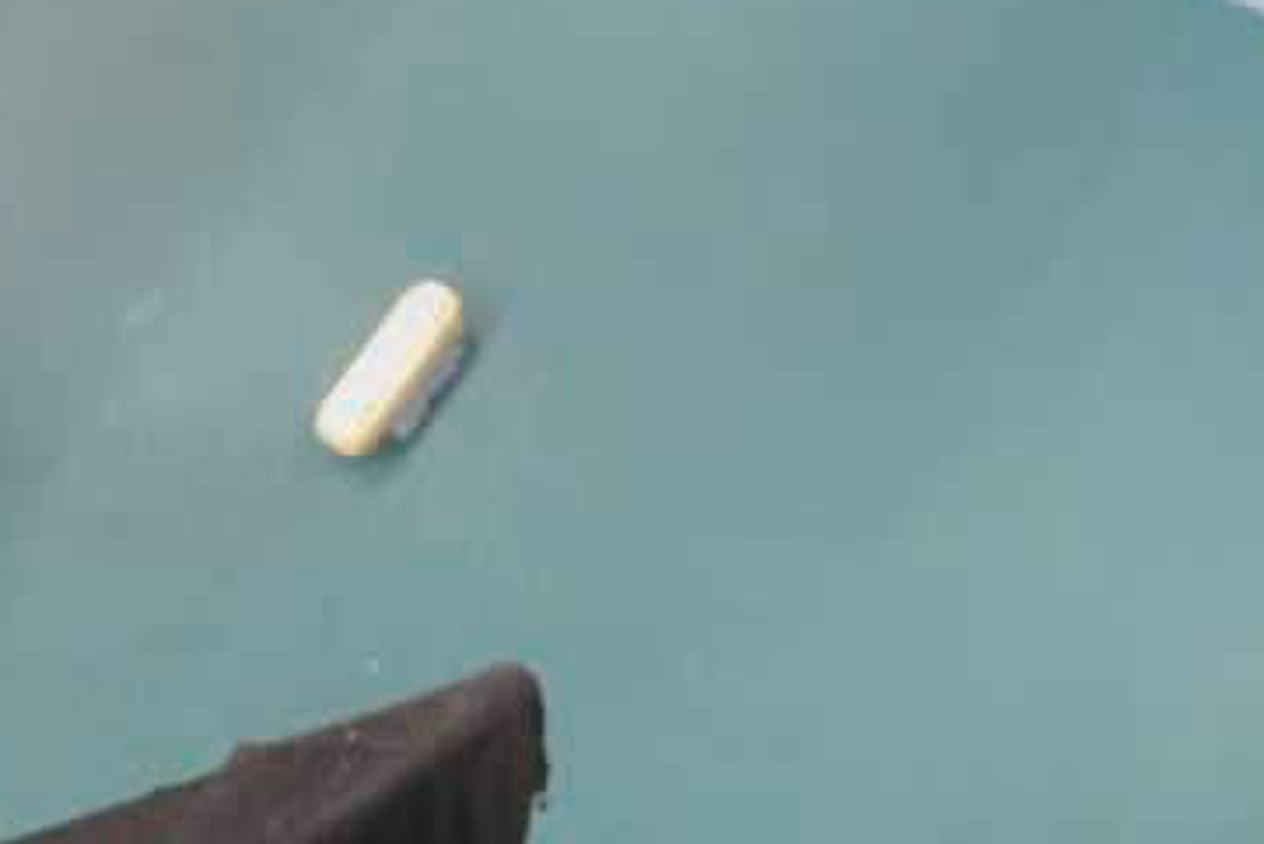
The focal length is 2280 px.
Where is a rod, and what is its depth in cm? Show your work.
Position in the image: (393, 365)
Endpoints: (340, 456), (461, 293)
Size in the image = √((461 − 340)² + (456 − 293)²) = 203 px
Physical size ≈ 2.7 cm
Distance = focal length × physical size / size in the image = 2280 × 2.7 / 203 = 30.3 cm
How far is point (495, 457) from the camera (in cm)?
29.9
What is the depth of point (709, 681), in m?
0.299
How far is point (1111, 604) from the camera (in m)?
0.316
